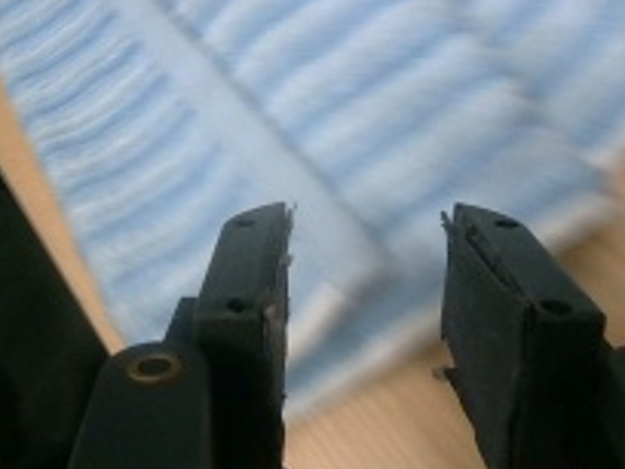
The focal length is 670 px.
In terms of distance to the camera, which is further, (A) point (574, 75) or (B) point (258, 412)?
(A) point (574, 75)

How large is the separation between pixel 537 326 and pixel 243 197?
0.13m

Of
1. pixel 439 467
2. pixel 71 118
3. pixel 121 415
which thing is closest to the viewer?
pixel 121 415

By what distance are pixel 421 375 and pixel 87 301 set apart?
0.10m

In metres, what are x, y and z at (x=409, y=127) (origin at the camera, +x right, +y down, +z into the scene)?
(0.027, -0.030, 0.185)

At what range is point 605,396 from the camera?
0.230 feet

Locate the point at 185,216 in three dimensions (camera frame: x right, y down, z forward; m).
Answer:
(-0.038, -0.005, 0.198)

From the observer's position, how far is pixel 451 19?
0.19 metres

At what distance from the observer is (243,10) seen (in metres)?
0.22

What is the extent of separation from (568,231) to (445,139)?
40mm

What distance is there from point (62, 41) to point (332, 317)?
0.485 ft

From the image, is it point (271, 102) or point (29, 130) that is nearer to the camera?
point (271, 102)

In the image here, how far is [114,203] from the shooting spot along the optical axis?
208mm

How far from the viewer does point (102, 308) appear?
0.648ft

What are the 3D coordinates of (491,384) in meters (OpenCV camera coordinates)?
(0.023, 0.019, 0.084)

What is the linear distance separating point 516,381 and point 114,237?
0.504ft

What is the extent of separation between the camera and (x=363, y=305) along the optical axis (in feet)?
0.57

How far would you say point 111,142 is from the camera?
217 millimetres

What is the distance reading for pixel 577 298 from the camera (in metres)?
0.08

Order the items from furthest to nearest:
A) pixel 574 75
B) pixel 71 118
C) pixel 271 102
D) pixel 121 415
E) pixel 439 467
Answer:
1. pixel 71 118
2. pixel 271 102
3. pixel 574 75
4. pixel 439 467
5. pixel 121 415

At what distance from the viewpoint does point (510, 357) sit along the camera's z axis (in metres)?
0.08

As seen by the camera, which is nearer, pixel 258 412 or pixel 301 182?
pixel 258 412

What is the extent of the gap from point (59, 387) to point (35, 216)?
0.06m
